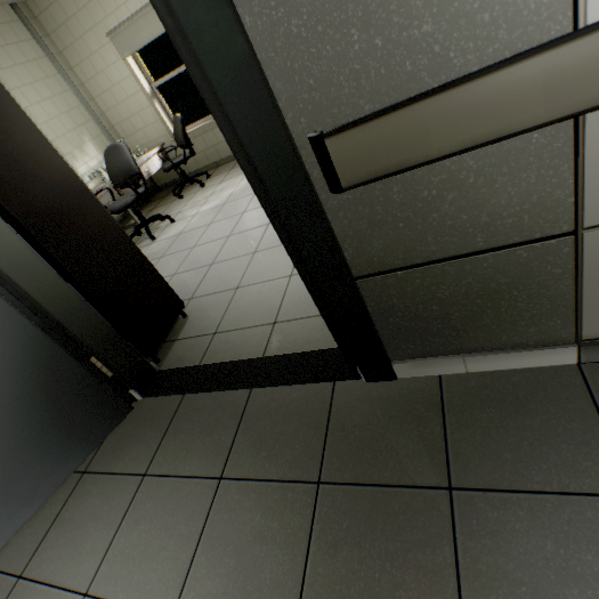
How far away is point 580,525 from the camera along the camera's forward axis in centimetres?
109

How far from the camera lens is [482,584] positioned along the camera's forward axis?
1.08 meters

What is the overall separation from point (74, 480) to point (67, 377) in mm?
623

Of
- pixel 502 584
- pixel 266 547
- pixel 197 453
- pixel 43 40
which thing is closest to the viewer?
pixel 502 584

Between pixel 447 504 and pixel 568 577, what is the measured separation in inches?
13.3

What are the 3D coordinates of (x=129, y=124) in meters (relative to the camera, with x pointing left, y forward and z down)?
(3.06, 6.45, -3.14)

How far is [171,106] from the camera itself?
20.3 ft

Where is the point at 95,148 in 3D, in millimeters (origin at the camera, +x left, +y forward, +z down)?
(3474, 6083, -2561)

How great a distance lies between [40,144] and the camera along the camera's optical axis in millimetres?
2098

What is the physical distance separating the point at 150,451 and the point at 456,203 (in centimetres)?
197

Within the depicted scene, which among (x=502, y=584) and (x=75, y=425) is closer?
(x=502, y=584)

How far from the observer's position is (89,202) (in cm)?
232

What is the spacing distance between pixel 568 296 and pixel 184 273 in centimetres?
321

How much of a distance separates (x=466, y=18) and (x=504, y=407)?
127 cm

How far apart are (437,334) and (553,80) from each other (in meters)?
0.93

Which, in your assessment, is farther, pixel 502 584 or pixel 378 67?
pixel 502 584

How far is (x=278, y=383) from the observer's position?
77.7 inches

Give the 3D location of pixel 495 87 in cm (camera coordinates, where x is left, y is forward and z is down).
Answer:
(-46, 85, -50)

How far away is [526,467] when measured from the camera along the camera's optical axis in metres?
1.25

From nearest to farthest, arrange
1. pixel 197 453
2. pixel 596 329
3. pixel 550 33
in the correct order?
pixel 550 33
pixel 596 329
pixel 197 453

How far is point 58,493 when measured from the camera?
209 centimetres

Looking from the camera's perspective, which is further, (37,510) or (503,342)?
(37,510)

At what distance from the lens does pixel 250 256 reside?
131 inches
